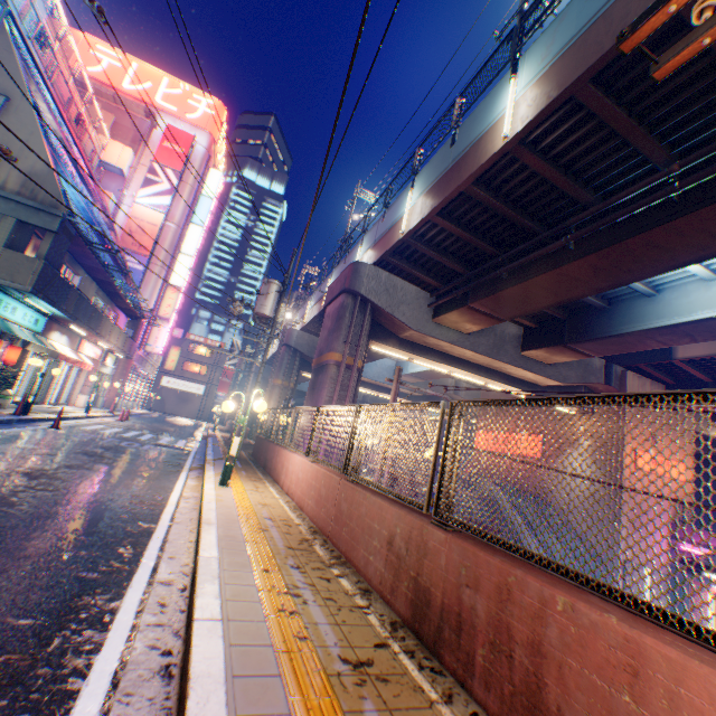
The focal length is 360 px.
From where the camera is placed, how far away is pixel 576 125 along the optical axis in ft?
27.1

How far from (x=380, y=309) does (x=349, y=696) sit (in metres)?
14.2

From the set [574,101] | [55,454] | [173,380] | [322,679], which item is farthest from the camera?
[173,380]

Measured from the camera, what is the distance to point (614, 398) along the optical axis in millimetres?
2258

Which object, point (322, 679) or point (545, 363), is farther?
point (545, 363)

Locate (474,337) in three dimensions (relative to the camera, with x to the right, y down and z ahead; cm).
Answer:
(570, -101, 1747)

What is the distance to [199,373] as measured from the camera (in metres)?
56.9

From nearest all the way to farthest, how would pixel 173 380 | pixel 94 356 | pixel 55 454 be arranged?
pixel 55 454
pixel 94 356
pixel 173 380

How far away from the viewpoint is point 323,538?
19.2 feet

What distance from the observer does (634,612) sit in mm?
1829

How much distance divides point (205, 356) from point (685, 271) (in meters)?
57.7

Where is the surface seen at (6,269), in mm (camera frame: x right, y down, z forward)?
(-11901, -3008, 12109)

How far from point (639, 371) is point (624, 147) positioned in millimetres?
18684

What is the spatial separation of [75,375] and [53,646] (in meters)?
26.6

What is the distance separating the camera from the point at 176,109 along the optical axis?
3578cm

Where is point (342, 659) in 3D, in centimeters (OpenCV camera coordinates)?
(-12, 236, 280)

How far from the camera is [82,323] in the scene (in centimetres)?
1709

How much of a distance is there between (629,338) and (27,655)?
17728 millimetres

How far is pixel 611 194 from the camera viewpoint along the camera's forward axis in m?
9.59

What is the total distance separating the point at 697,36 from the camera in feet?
6.35

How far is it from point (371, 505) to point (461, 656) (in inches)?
83.9

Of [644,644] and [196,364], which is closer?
[644,644]

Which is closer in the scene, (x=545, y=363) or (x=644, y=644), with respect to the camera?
(x=644, y=644)
